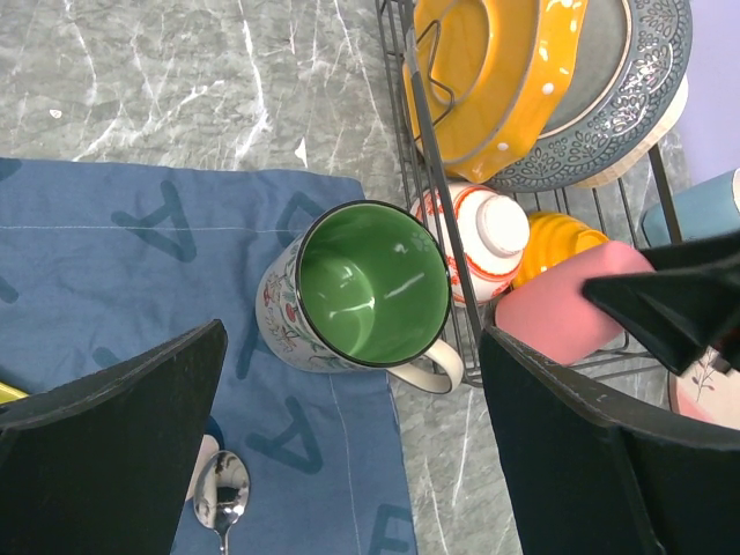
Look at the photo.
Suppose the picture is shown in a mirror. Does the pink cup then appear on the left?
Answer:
Yes.
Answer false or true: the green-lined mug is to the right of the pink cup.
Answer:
False.
